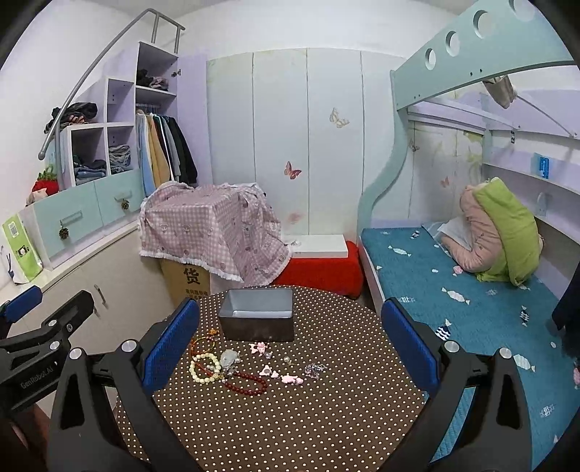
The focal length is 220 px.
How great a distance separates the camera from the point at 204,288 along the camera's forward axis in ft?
3.808

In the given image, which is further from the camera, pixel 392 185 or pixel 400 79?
pixel 392 185

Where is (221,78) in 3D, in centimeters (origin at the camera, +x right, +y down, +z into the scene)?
(-51.5, -119.4, 132.9)

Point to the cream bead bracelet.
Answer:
(205,367)

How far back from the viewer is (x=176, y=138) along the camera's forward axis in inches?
51.41

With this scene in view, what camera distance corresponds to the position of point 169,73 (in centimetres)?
122.6

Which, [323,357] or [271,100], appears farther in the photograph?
[271,100]

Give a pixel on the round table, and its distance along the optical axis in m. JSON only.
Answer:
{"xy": [290, 428], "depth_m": 0.233}

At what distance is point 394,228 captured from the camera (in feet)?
5.237

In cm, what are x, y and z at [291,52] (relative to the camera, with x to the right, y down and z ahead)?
(1.0, -133.3, 121.9)

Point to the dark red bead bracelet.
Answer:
(248, 384)

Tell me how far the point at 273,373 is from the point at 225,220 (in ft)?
2.872

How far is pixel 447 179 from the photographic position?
1408mm

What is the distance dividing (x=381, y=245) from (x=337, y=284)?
39.2cm

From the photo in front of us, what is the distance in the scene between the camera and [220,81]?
1.339 m

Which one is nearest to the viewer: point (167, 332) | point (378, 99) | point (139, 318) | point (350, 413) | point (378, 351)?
point (167, 332)

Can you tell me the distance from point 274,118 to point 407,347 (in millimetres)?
1632

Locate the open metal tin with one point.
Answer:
(256, 314)

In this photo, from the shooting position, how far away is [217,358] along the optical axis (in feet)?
1.195

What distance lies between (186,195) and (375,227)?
1.362 metres

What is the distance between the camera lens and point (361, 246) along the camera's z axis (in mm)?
1554
